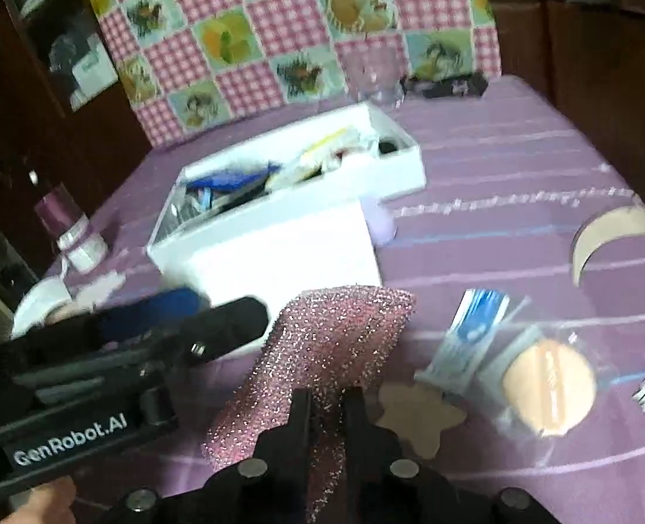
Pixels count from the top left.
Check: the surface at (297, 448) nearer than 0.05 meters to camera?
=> no
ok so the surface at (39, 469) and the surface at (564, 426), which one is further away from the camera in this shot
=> the surface at (564, 426)
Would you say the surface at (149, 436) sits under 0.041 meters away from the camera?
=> no
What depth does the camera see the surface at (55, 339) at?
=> 0.131 meters
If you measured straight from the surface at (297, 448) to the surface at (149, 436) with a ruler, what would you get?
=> 0.040 meters
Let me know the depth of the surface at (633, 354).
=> 0.143 meters
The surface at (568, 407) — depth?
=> 0.138 meters
